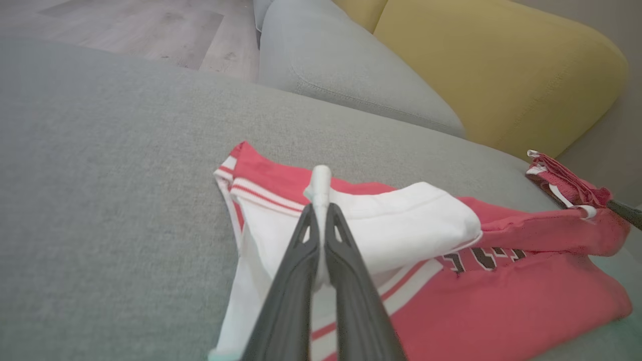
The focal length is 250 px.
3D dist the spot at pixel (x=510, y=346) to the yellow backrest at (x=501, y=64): 32 inches.
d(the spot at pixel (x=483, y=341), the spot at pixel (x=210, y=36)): 70 inches.
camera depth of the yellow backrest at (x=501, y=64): 27 inches.
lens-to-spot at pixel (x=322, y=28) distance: 32 inches.
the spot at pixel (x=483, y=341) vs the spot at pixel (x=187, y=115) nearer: The spot at pixel (x=483, y=341).
